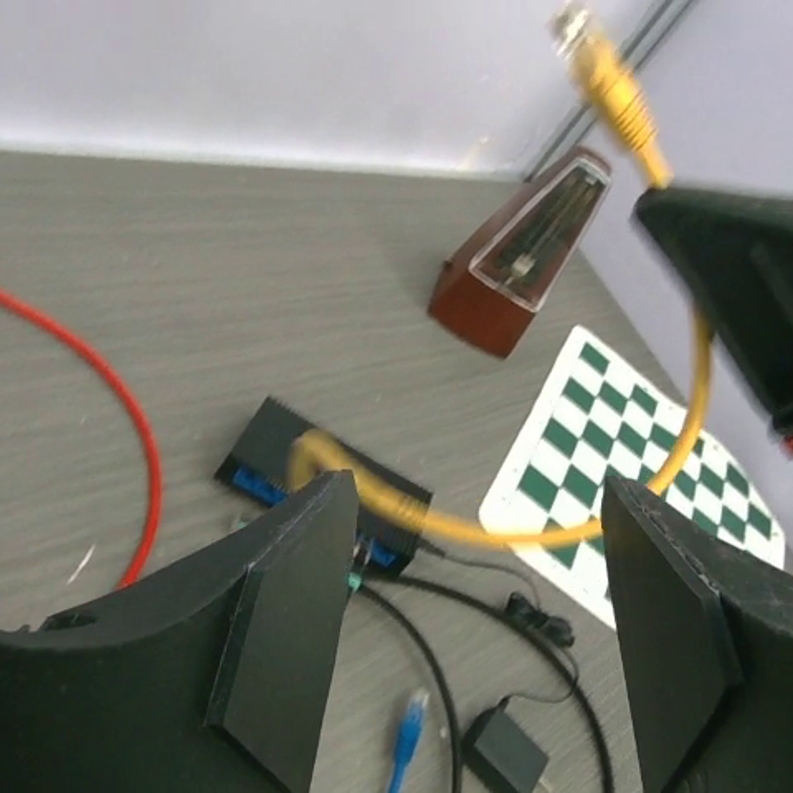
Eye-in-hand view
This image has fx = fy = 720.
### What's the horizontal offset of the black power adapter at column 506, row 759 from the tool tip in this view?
Right: 14 millimetres.

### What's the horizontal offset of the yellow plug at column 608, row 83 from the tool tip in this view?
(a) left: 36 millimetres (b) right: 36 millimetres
b

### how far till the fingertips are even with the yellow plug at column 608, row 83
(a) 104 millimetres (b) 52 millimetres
a

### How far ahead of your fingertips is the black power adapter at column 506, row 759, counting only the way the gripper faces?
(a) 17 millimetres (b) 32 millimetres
b

